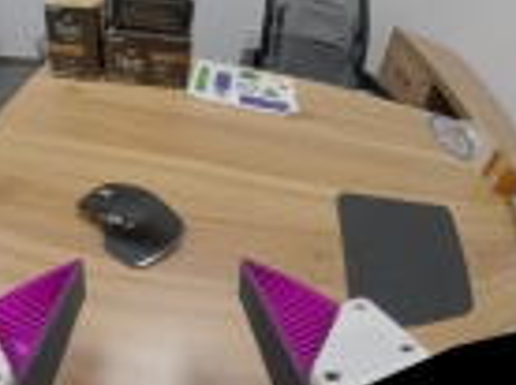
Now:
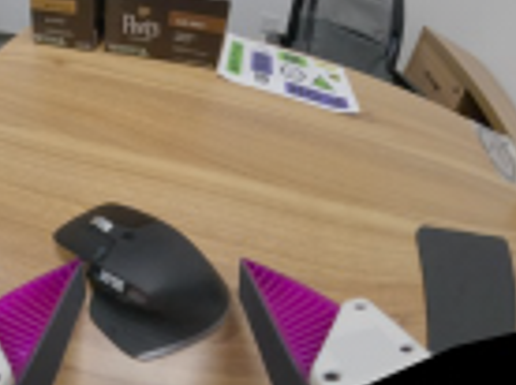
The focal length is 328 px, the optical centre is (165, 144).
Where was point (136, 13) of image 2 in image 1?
[126, 52]
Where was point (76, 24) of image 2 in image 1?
[84, 62]
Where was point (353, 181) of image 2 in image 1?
[284, 162]
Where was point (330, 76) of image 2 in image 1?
[279, 86]
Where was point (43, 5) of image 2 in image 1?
[58, 50]
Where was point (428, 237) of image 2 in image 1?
[348, 202]
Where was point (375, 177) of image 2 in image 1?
[304, 159]
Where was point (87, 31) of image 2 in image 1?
[92, 67]
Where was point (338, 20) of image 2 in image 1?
[303, 33]
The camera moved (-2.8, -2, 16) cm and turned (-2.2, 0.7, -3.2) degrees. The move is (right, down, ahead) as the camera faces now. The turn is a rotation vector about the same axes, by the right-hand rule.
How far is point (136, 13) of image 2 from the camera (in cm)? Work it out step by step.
In image 1: (126, 52)
Lens distortion: too large to triangulate
Estimated depth ≈ 36.9 cm
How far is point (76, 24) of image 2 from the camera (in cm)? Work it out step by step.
In image 1: (84, 62)
Lens distortion: too large to triangulate
Estimated depth ≈ 38.7 cm
